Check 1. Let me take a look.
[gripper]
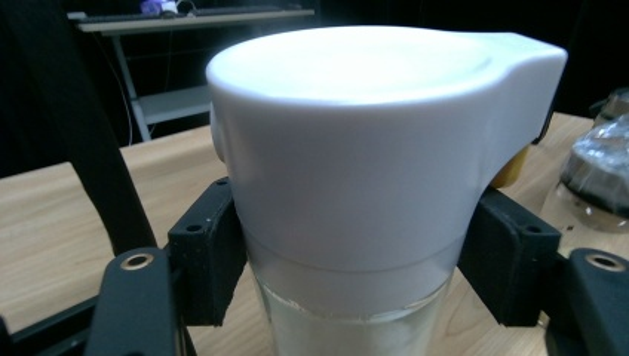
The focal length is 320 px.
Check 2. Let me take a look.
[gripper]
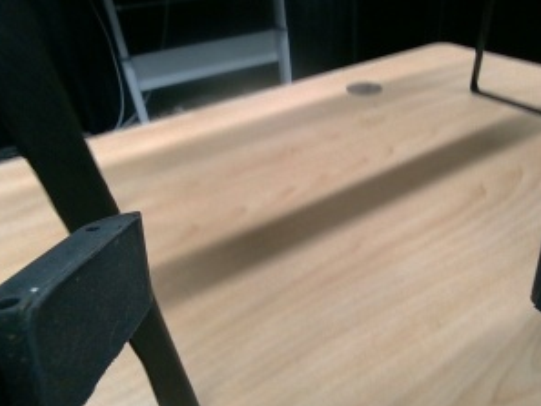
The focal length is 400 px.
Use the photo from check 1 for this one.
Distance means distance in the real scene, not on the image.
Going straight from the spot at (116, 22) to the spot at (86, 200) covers 125.2 cm.
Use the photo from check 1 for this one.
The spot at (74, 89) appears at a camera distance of 9.5 cm.
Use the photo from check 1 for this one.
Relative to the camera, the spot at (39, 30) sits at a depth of 8.7 cm.
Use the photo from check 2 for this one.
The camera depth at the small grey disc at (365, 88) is 53.2 cm.
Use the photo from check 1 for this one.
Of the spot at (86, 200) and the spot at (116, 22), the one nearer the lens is the spot at (86, 200).
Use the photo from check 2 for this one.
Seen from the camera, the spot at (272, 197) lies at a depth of 34.3 cm.
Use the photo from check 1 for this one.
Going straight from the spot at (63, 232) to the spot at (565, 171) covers 38.3 cm.
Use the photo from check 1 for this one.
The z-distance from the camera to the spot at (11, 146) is 154.7 cm.
